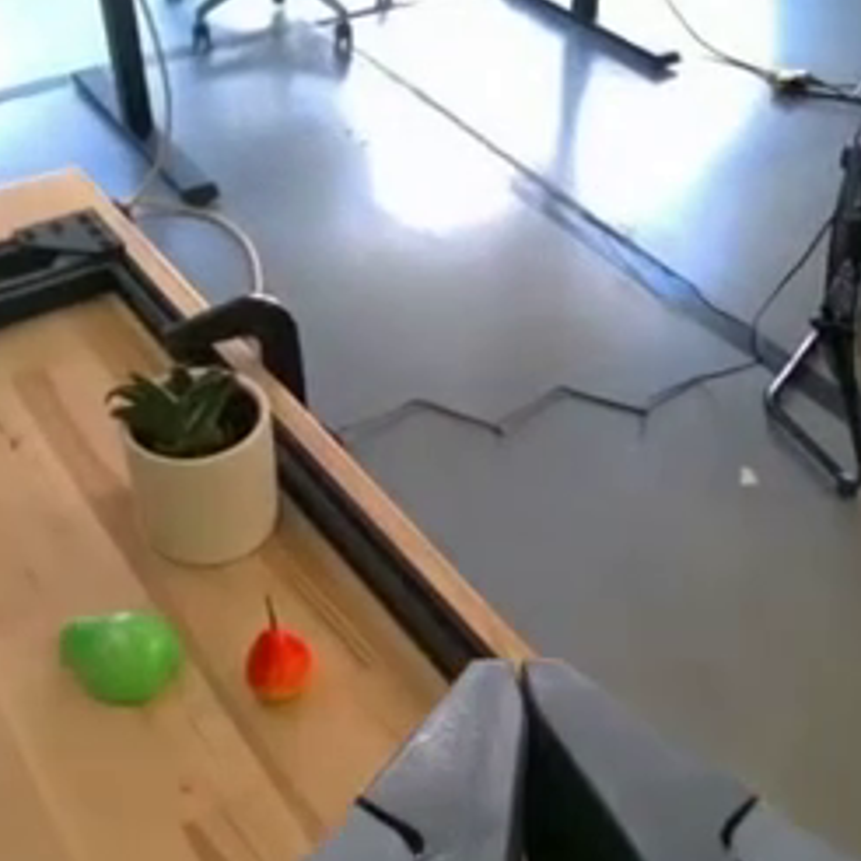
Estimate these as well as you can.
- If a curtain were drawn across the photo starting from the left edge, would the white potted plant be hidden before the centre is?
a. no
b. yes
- b. yes
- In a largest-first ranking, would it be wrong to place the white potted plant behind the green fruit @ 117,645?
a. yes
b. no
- a. yes
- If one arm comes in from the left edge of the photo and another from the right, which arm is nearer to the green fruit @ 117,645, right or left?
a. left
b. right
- a. left
